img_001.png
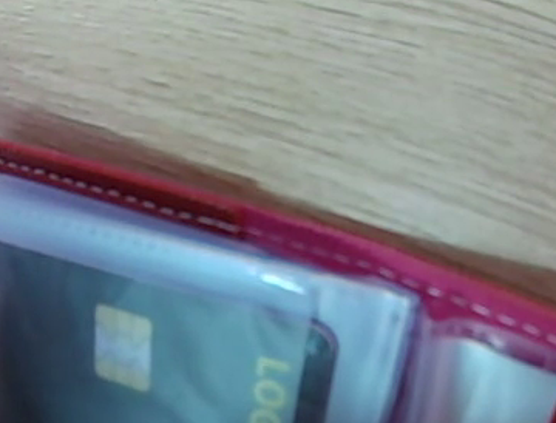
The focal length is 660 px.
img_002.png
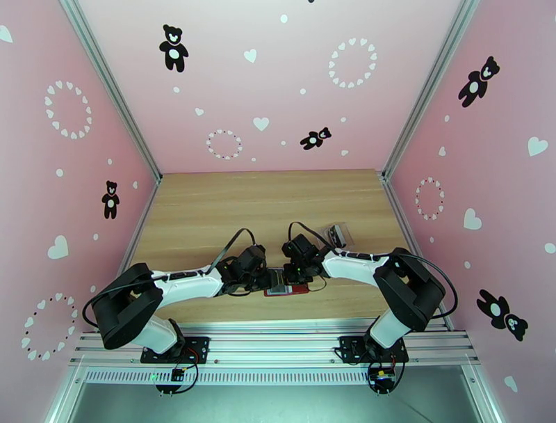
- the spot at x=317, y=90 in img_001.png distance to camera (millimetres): 75
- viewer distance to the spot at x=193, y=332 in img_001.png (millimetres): 80
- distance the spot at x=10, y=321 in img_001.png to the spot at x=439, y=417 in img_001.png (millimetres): 63
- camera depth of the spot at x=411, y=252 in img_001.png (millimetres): 73
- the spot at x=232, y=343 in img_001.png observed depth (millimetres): 78
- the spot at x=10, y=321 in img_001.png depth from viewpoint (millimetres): 91
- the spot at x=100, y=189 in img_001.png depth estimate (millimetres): 88
